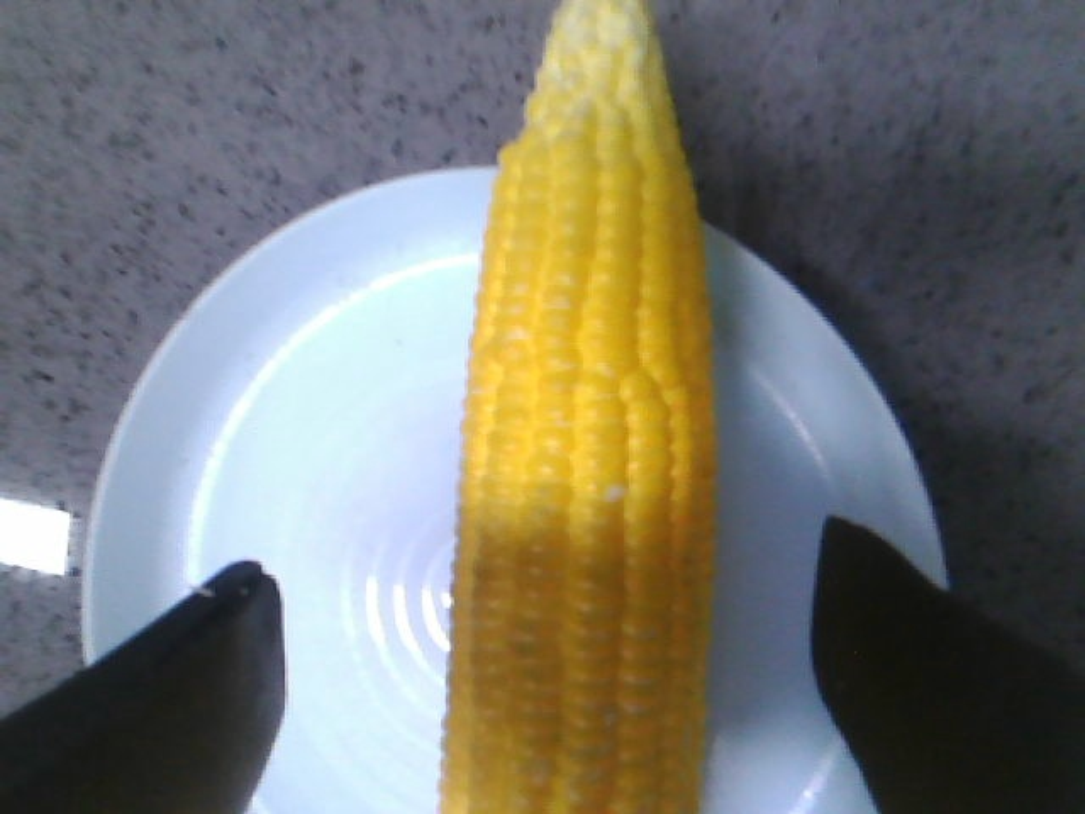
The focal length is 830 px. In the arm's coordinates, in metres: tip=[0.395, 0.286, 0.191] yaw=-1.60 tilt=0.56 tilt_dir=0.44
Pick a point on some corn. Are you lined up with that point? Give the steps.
Corn: pixel (582, 580)
Going straight down, the gripper lands at: (573, 608)
Error right in the image ≈ 0.002 m
Error up in the image ≈ 0.004 m
Image right, in the arm's axes = (cos(yaw), sin(yaw)) = (cos(-1.60), sin(-1.60)) = (-0.029, -1.000)
Image up, in the arm's axes = (-sin(yaw), cos(yaw)) = (1.000, -0.029)
Move = error right × image right + error up × image up = 0.002 × (-0.029, -1.000) + 0.004 × (1.000, -0.029) = (0.004, -0.002) m
New position = tip + move = (0.395, 0.286) + (0.004, -0.002) = (0.399, 0.284) m
Distance to move = √(0.004² + (-0.002)²) = 0.004 m
Lined up (within 0.02 m)? 0.004 < 0.02, so yes
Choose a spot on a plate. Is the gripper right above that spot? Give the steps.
Plate: pixel (289, 433)
Going straight down, the gripper lands at: (573, 608)
Error right in the image ≈ -0.083 m
Error up in the image ≈ 0.034 m
Image right, in the arm's axes = (cos(yaw), sin(yaw)) = (cos(-1.60), sin(-1.60)) = (-0.029, -1.000)
Image up, in the arm's axes = (-sin(yaw), cos(yaw)) = (1.000, -0.029)
Move = error right × image right + error up × image up = -0.083 × (-0.029, -1.000) + 0.034 × (1.000, -0.029) = (0.036, 0.082) m
New position = tip + move = (0.395, 0.286) + (0.036, 0.082) = (0.431, 0.368) m
Distance to move = √(0.036² + 0.082²) = 0.090 m
Lined up (within 0.02 m)? 0.090 ≥ 0.02, so no
